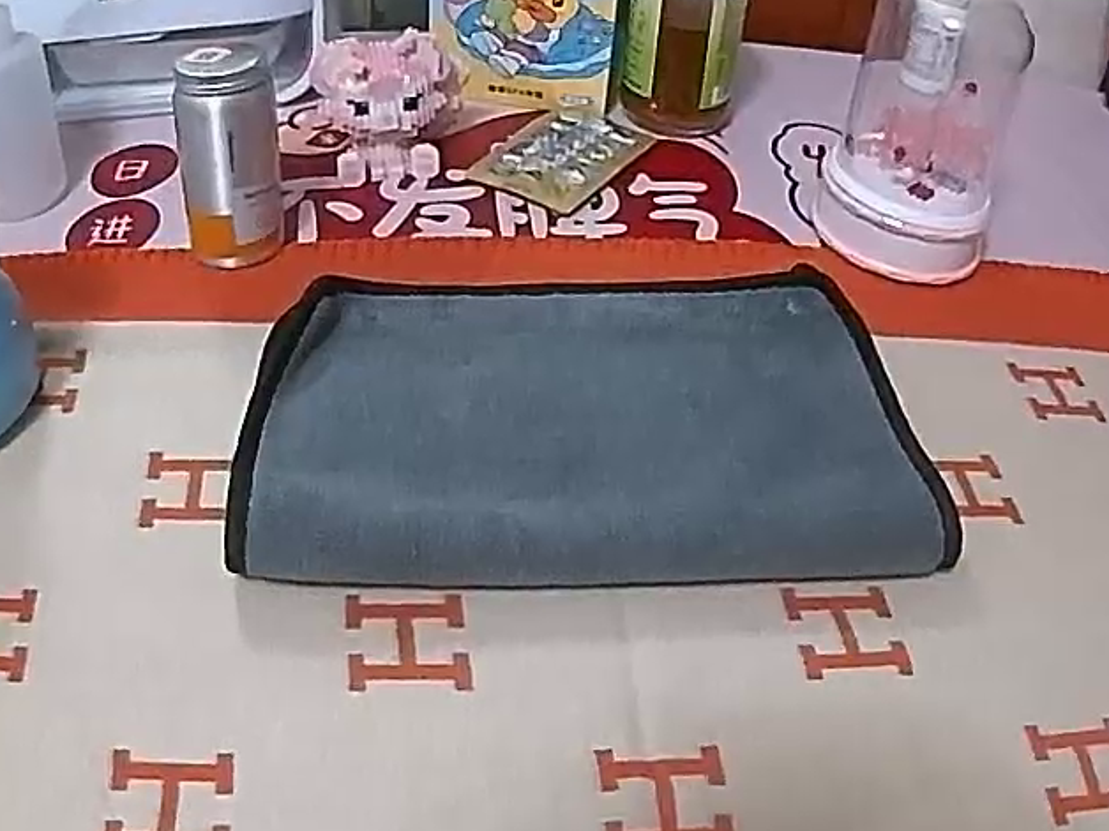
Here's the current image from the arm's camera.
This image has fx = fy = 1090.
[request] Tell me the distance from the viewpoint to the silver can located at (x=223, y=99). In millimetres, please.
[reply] Somewhere near 480 millimetres.
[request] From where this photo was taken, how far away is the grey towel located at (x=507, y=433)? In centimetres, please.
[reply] 46.1 centimetres from the camera.
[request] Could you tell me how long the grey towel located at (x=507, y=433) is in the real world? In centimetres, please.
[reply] Approximately 29.5 centimetres.
